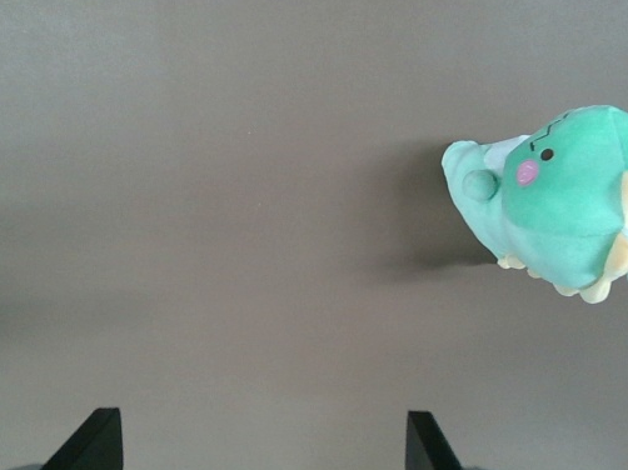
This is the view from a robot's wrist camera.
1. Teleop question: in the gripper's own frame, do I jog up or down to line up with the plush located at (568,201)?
up
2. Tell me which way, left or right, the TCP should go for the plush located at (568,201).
right
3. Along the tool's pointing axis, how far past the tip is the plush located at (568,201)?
approximately 0.151 metres
